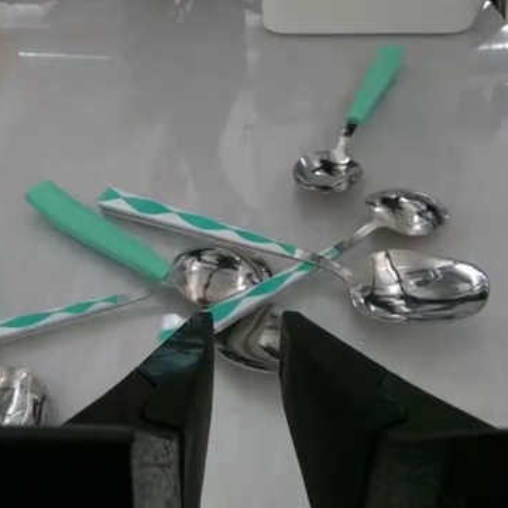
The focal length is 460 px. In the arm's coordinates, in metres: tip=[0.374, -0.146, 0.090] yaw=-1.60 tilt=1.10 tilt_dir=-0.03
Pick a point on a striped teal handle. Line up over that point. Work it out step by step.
Striped teal handle: pixel (122, 203)
Going straight down, the gripper lands at: (230, 469)
Gap right in the image ≈ -0.055 m
Gap up in the image ≈ 0.140 m
Image right, in the arm's axes = (cos(yaw), sin(yaw)) = (cos(-1.60), sin(-1.60)) = (-0.029, -1.000)
Image up, in the arm's axes = (-sin(yaw), cos(yaw)) = (1.000, -0.029)
Move = gap right × image right + gap up × image up = -0.055 × (-0.029, -1.000) + 0.140 × (1.000, -0.029) = (0.142, 0.051) m
Target = tip + move = (0.374, -0.146) + (0.142, 0.051) = (0.516, -0.095) m
Length of the move = √(0.142² + 0.051²) = 0.151 m
Lined up before the move (within 0.02 m)? 0.151 ≥ 0.02, so no
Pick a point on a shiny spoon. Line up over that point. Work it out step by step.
Shiny spoon: pixel (3, 400)
Going straight down, the gripper lands at: (230, 469)
Gap right in the image ≈ -0.091 m
Gap up in the image ≈ 0.023 m
Image right, in the arm's axes = (cos(yaw), sin(yaw)) = (cos(-1.60), sin(-1.60)) = (-0.029, -1.000)
Image up, in the arm's axes = (-sin(yaw), cos(yaw)) = (1.000, -0.029)
Move = gap right × image right + gap up × image up = -0.091 × (-0.029, -1.000) + 0.023 × (1.000, -0.029) = (0.026, 0.090) m
Target = tip + move = (0.374, -0.146) + (0.026, 0.090) = (0.400, -0.056) m
Length of the move = √(0.026² + 0.090²) = 0.094 m
Lined up before the move (within 0.02 m)? 0.094 ≥ 0.02, so no
